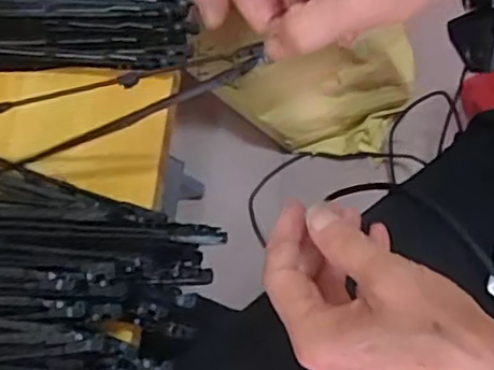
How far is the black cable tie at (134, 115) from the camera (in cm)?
34.6
